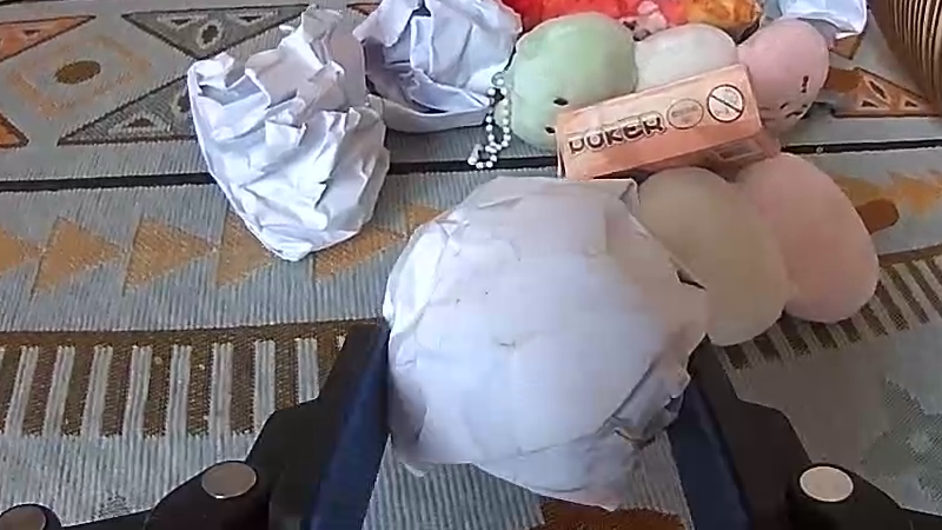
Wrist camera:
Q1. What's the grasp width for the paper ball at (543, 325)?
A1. roughly 4.7 centimetres

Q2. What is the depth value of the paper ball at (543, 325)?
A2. Maybe 9.6 centimetres.

